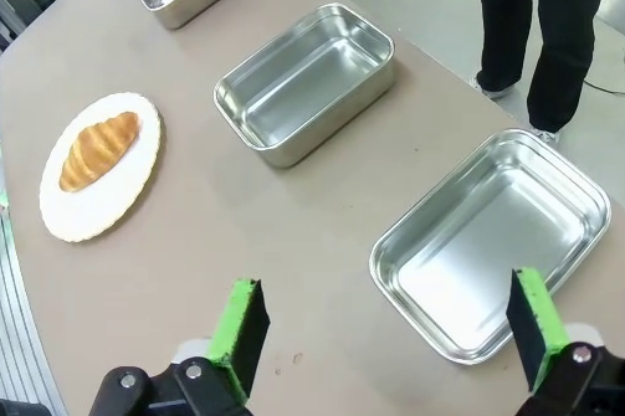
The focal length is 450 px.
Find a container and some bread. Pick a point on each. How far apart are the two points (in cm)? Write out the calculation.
Container: at (314, 77), depth ≈ 52.3 cm
Bread: at (102, 143), depth ≈ 50.5 cm
Difference across the image ≈ 28.5 cm
Depth difference = 52.3 - 50.5 = 1.8 cm
Total distance = √(difference across the image² + depth difference²) = √(28.5² + 1.8²) = 28.6 cm
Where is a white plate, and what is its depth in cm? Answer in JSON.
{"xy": [80, 215], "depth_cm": 49.2}
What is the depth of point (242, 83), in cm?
49.7
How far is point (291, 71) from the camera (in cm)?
52.8
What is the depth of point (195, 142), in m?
0.517
